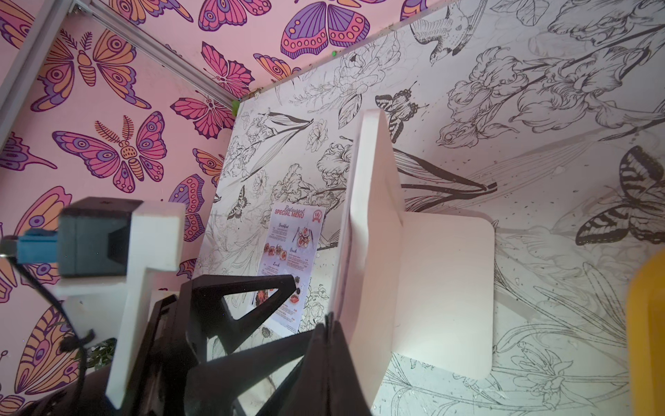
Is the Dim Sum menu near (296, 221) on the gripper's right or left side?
Left
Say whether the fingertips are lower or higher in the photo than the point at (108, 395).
Higher
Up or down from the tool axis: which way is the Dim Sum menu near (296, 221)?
Down
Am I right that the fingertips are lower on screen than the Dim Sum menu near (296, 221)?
Yes
